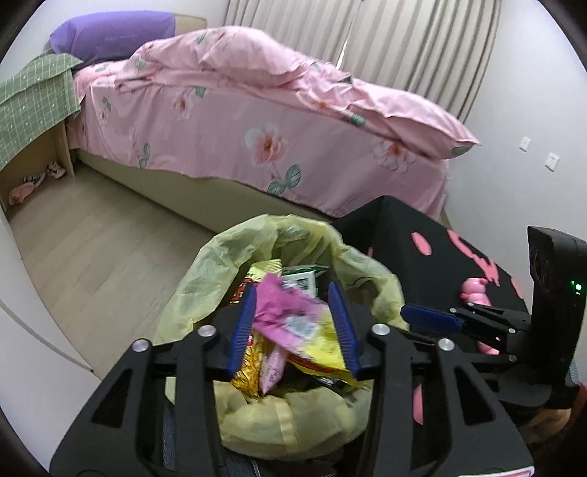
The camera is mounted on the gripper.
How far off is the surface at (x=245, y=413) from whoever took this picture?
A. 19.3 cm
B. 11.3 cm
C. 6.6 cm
B.
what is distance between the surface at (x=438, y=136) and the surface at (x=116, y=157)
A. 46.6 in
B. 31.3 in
A.
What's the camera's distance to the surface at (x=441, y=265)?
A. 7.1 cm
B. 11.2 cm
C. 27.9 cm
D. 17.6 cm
C.
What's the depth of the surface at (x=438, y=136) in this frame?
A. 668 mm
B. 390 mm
B.
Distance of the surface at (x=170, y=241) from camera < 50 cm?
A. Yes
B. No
B.
